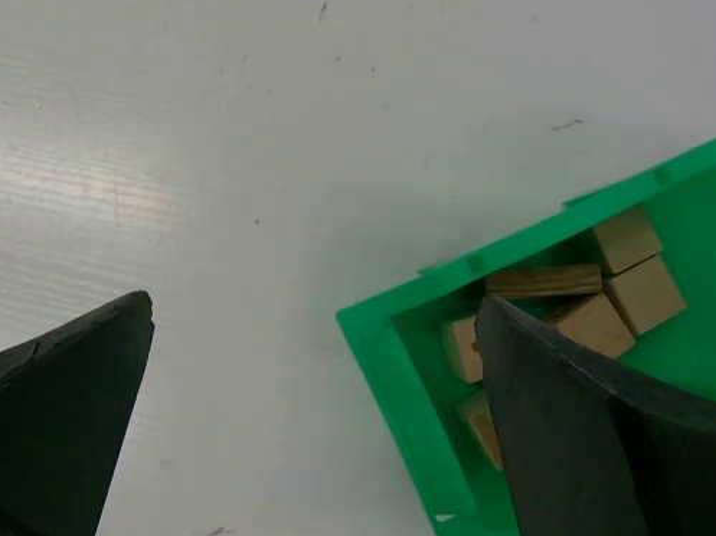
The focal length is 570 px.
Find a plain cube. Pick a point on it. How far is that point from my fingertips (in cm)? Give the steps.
Where the fingertips would meet: at (312, 307), depth ≈ 14.9 cm
Plain cube: at (643, 293), depth ≈ 27.5 cm
Forward = object depth - fingertip depth = 27.5 - 14.9 = 12.6 cm
Right of the fingertips ≈ 15.7 cm
Down from the fingertips ≈ 0.9 cm
Distance = sqrt(forward^2 + right^2 + down^2) = sqrt(12.6^2 + 15.7^2 + 0.9^2) = 20.2 cm
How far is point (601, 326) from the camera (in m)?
0.27
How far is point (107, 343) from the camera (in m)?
0.12
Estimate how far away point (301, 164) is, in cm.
30.2
